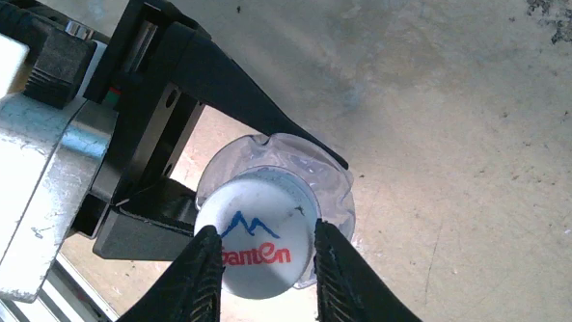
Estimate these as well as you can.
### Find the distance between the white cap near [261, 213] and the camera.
About 10cm.

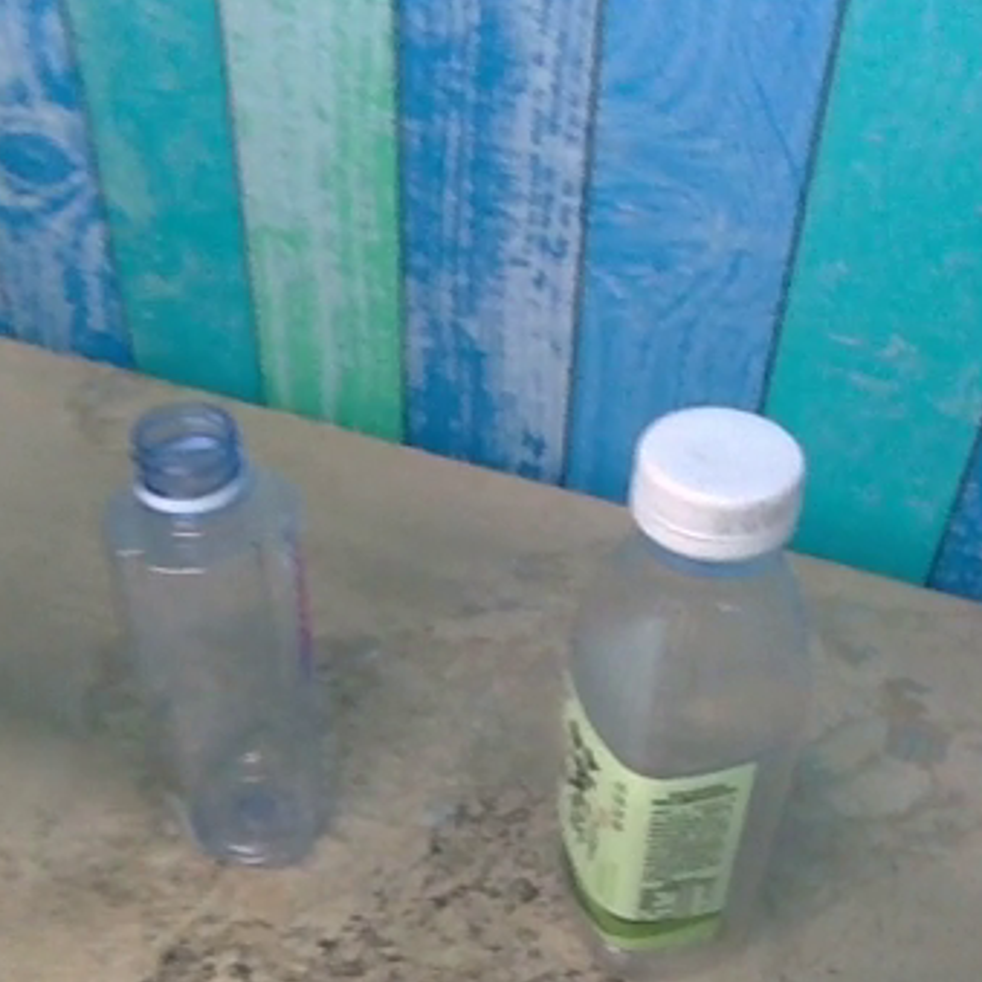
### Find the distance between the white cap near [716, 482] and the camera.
About 26cm.

